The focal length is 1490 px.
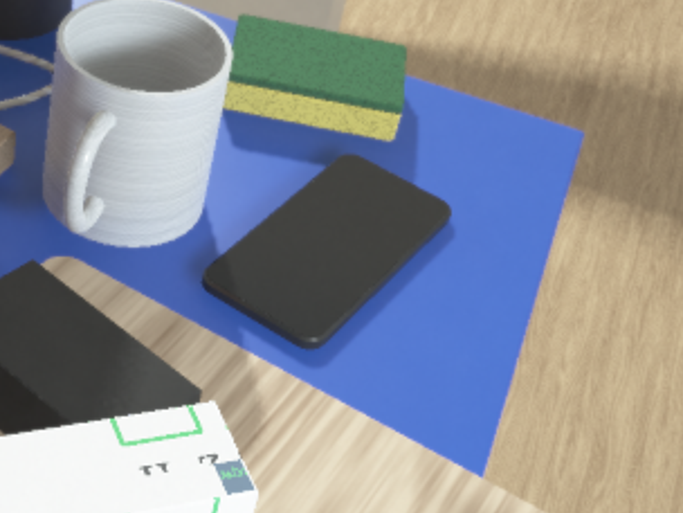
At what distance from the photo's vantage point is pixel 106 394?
0.614m

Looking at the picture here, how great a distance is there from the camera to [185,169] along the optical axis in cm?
72.8

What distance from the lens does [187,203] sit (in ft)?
2.455

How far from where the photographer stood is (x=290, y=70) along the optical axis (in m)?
0.849

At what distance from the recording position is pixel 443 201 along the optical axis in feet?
2.677
